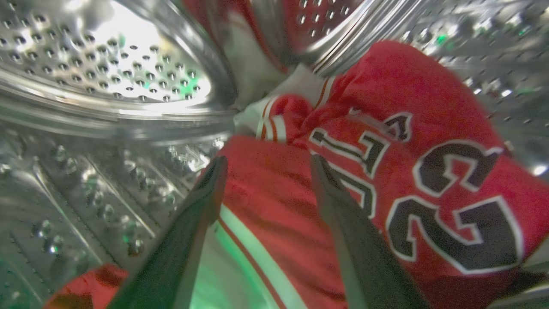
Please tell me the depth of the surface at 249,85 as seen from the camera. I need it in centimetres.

29.5 centimetres.

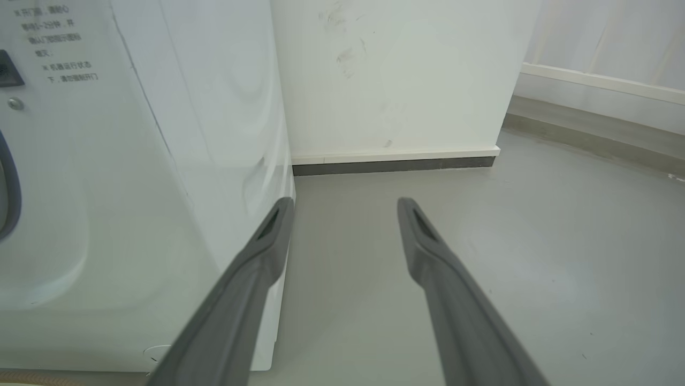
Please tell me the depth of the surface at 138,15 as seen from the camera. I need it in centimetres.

14.8 centimetres.

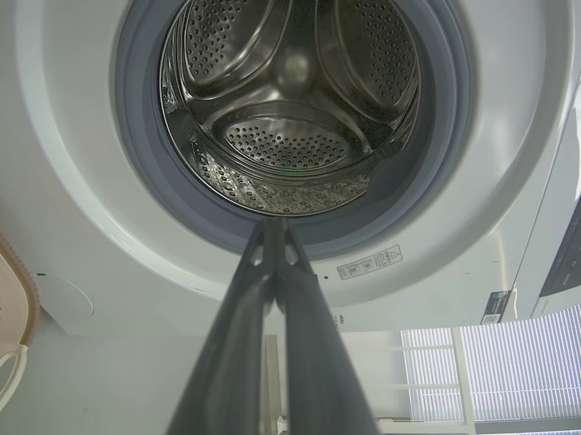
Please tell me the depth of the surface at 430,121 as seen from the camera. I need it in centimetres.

28.6 centimetres.

